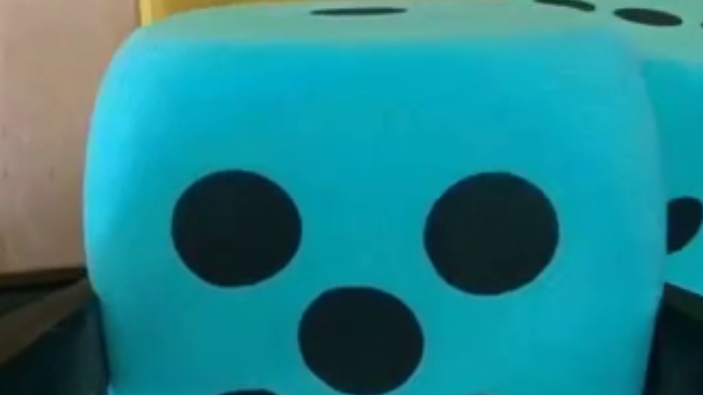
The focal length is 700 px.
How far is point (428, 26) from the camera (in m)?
0.089
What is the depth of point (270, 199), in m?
0.086
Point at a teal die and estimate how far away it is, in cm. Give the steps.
Location: (376, 219)
Opposite edges: (92, 283), (661, 267)
Apparent size = sqrt((661 - 92)^2 + (283 - 267)^2) = 569 px
Physical size ≈ 7.4 cm
Depth = focal length * physical size / apparent size = 700 * 7.4 / 569 = 9.1 cm
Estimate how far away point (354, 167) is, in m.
0.084
